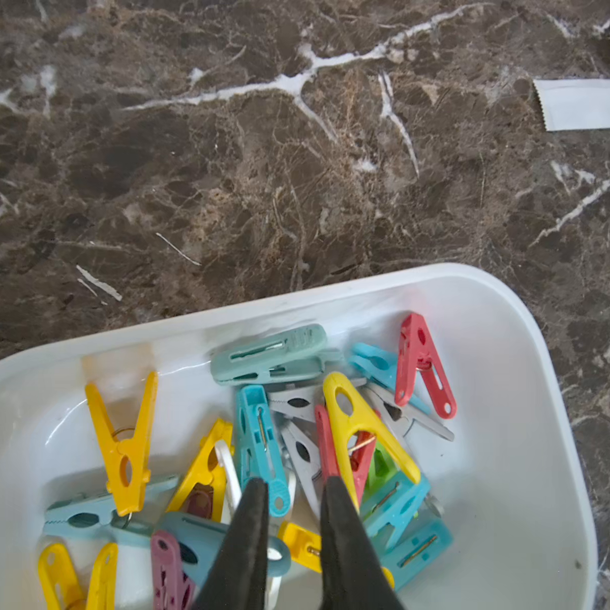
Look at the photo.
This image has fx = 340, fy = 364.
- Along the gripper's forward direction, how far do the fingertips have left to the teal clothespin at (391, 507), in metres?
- 0.047 metres
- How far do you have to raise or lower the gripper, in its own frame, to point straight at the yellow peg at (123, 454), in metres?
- 0.033 metres down
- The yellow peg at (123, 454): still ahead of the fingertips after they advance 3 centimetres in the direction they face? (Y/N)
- Y
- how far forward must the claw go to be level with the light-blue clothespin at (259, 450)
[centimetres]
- 5.2 centimetres
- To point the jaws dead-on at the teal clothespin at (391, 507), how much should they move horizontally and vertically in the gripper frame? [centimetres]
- 4.9 centimetres right / 7.2 centimetres down
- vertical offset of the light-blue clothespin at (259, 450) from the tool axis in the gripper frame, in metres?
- 0.041 metres down
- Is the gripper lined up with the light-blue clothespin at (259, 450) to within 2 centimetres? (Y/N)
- N
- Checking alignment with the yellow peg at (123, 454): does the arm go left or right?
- Left
